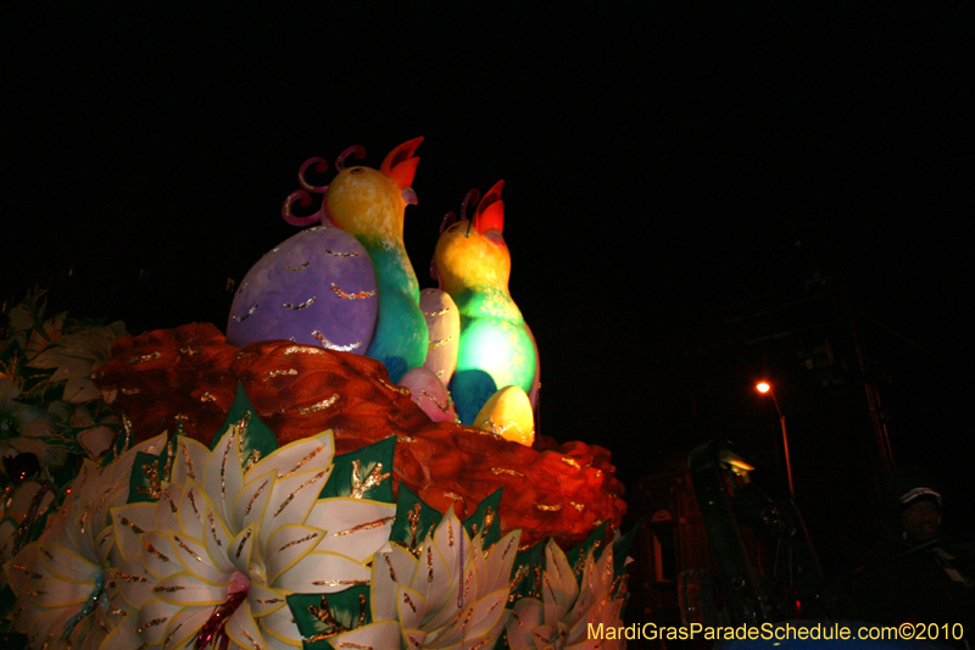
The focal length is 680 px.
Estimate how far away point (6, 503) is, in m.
4.053
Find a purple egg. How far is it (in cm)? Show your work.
Pixel: (308, 294)
Opposite edges: (230, 314), (374, 278)
Apparent size = √((374 − 230)² + (314 − 278)²) = 148 px
Physical size ≈ 93.1 cm
Depth = focal length × physical size / apparent size = 680 × 93.1 / 148 = 427.8 cm
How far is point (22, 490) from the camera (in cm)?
403.3
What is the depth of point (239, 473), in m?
2.885
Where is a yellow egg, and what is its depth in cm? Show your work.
Pixel: (508, 416)
Opposite edges: (488, 400), (534, 434)
Apparent size = √((534 − 488)² + (434 − 400)²) = 57 px
Physical size ≈ 40.8 cm
Depth = focal length × physical size / apparent size = 680 × 40.8 / 57 = 486.7 cm
